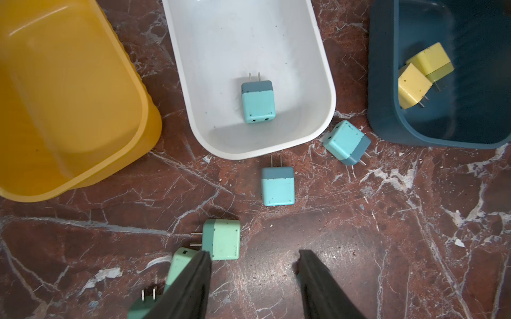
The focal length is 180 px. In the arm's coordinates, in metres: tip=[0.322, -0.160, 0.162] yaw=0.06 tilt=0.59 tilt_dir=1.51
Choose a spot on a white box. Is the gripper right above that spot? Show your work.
White box: at (328, 91)
Spot straight below the gripper: (245, 211)
Gap right in the image ~ 0.090 m
Gap up in the image ~ 0.134 m
Image right, in the arm's axes = (cos(yaw), sin(yaw)) = (cos(0.06), sin(0.06)) = (0.998, 0.060)
Image up, in the arm's axes = (-sin(yaw), cos(yaw)) = (-0.060, 0.998)
Move = gap right * image right + gap up * image up = 0.090 * (0.998, 0.060) + 0.134 * (-0.060, 0.998) = (0.082, 0.139) m
New position = tip + move = (0.322, -0.160) + (0.082, 0.139) = (0.404, -0.021) m
Length of the move = sqrt(0.082**2 + 0.139**2) = 0.161 m
Lined up (within 0.02 m)? 0.161 >= 0.02, so no
